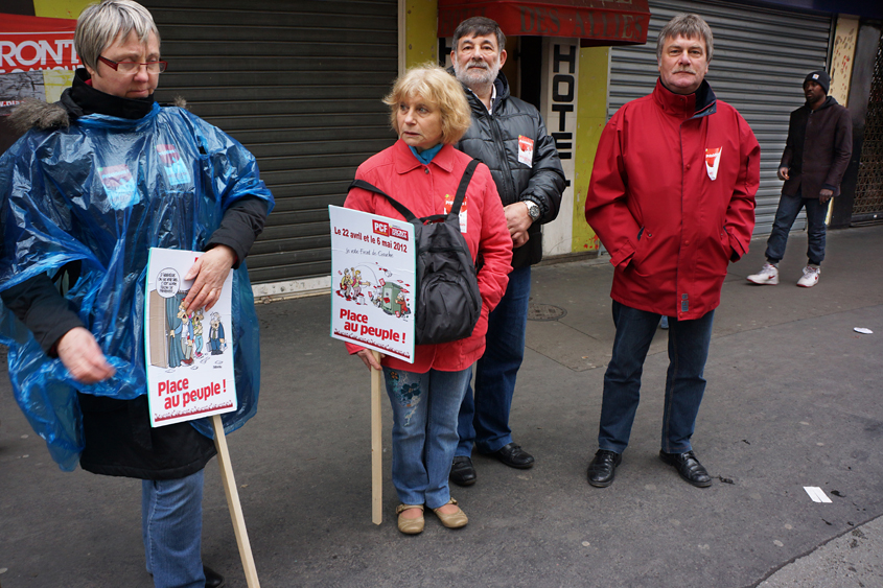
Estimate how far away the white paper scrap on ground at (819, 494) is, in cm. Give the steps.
Opposite edges: (803, 487), (832, 502)
Physical size ~ 15.2 cm
Apparent size = sqrt((832 - 803)**2 + (502 - 487)**2) = 33 px
Focal length ~ 680 px
Distance = focal length * physical size / apparent size = 680 * 15.2 / 33 = 313.2 cm
